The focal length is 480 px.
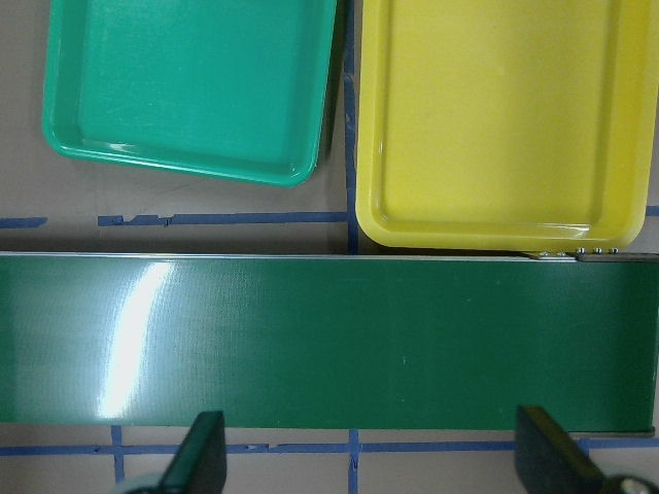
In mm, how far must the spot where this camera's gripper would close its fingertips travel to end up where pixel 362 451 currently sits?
365

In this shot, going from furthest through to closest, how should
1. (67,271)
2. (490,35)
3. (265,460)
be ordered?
(265,460) > (490,35) > (67,271)

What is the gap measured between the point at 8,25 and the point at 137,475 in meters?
0.465

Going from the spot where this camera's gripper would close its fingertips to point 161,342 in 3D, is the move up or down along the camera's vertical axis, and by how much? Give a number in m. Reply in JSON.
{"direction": "down", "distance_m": 0.023}

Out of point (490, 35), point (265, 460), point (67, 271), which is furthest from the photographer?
point (265, 460)

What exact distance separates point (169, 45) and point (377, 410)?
38.2 cm

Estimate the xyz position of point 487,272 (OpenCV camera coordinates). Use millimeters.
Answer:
(130, 21, 399)

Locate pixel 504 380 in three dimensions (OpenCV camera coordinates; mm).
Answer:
(147, 113, 407)

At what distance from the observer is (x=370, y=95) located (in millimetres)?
429

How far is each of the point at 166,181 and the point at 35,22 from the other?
0.192 meters

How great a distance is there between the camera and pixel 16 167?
46.4 centimetres

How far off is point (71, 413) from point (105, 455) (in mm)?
110

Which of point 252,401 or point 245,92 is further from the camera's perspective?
point 245,92

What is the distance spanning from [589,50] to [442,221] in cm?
20.8

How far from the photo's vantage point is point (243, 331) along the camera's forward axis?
1.333ft

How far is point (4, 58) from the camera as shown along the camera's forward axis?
45.3 cm

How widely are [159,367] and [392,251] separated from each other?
0.237 meters

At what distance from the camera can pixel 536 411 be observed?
0.139 metres

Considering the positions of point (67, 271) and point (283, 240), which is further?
point (283, 240)

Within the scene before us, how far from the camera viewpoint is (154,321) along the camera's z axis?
15.98 inches

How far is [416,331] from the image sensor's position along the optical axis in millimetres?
405

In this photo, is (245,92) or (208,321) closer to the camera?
(208,321)

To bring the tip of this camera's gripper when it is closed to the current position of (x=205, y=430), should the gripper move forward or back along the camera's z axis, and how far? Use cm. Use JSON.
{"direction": "back", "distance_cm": 2.9}

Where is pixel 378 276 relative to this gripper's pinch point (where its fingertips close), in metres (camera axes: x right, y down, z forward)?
(0.027, -0.033, 0.240)

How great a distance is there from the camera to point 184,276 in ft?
1.317

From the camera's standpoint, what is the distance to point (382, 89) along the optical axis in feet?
1.449

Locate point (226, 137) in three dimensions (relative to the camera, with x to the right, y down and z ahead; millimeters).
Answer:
(-101, -104, 456)
